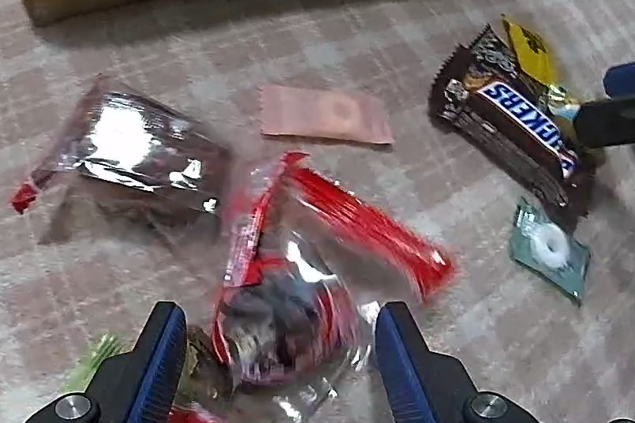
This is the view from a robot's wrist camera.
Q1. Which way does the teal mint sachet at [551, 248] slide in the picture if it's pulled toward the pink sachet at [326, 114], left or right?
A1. left

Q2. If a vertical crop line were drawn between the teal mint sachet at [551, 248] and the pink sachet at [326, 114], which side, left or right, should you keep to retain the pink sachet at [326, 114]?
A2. left

